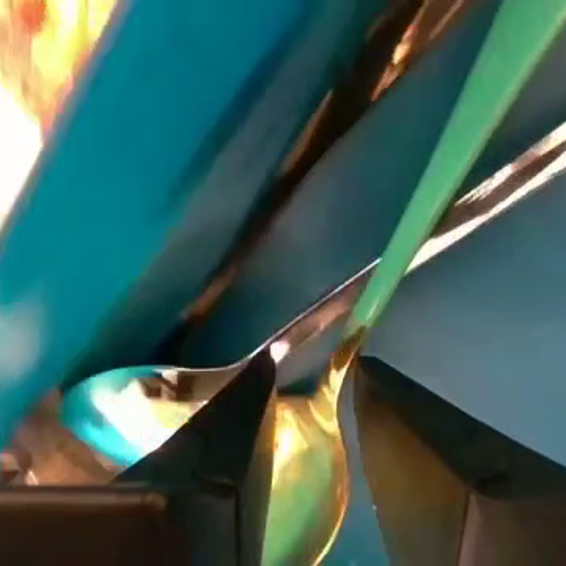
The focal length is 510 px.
Gripper pointing at the green-handled spoon seen at (453, 150) with under 20 millimetres of offset from its axis? Return a boolean.
false
How far forward is the green-handled spoon seen at (453, 150), measured from the fingertips along where the gripper points (mm)? Digits only.
9
